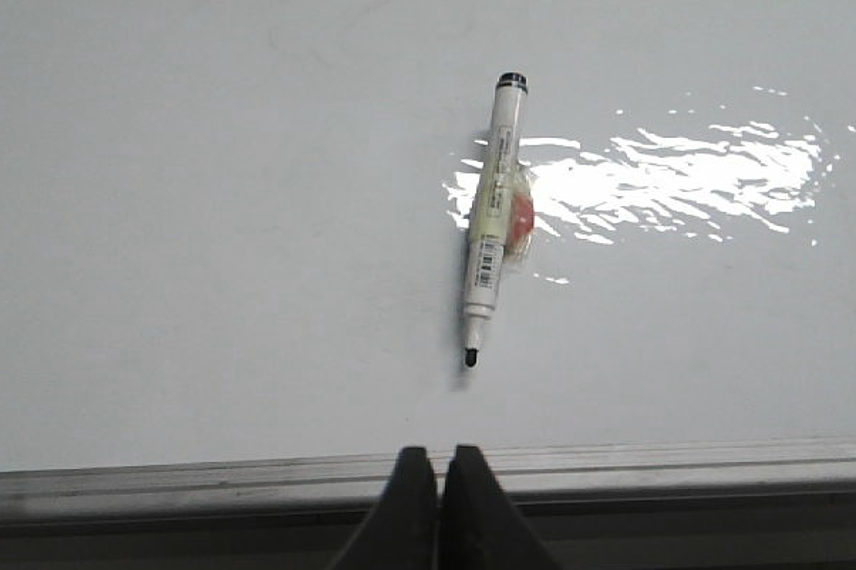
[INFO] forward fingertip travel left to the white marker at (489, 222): 20.2 centimetres
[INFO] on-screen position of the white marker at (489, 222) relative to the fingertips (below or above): above
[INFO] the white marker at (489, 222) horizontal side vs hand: right
